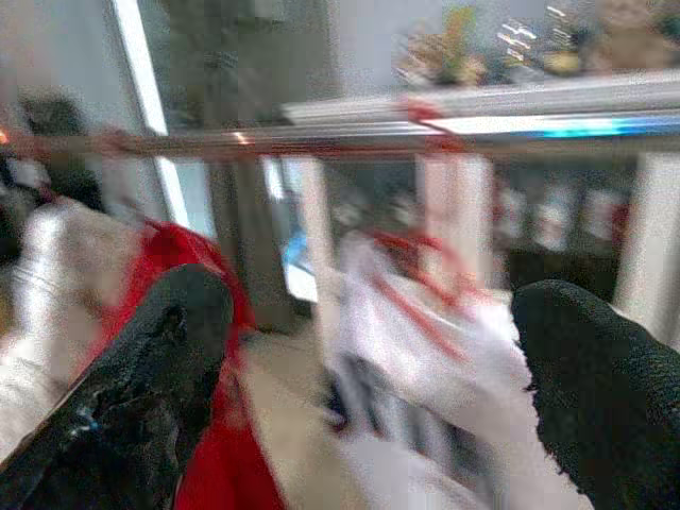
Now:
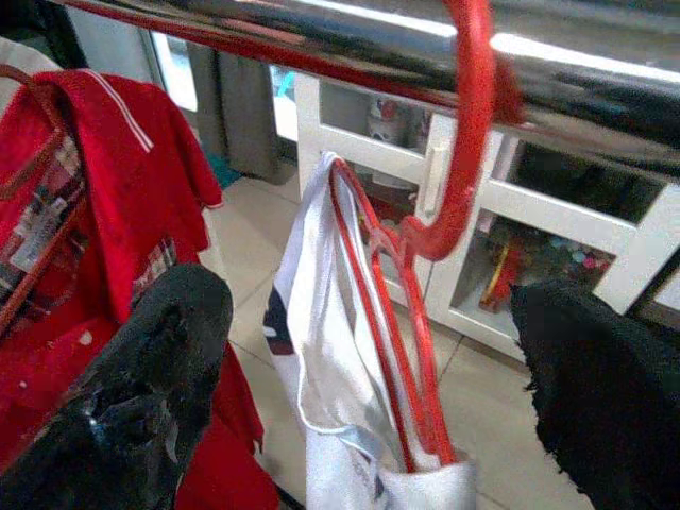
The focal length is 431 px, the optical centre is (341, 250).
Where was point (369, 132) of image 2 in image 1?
hidden
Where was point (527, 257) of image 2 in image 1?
hidden
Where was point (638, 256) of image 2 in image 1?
hidden
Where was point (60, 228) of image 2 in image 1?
hidden
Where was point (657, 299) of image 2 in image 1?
hidden
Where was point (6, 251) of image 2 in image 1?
hidden
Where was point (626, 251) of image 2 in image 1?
hidden
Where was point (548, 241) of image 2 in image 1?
hidden
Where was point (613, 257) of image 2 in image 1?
hidden
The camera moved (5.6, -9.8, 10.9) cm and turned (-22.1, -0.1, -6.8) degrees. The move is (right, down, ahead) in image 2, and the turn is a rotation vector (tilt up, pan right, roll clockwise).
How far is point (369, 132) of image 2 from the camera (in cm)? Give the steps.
In image 1: hidden, so can't triangulate
Depth ≈ 103.1 cm
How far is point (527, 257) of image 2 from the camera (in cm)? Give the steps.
In image 1: hidden, so can't triangulate
Depth ≈ 91.6 cm
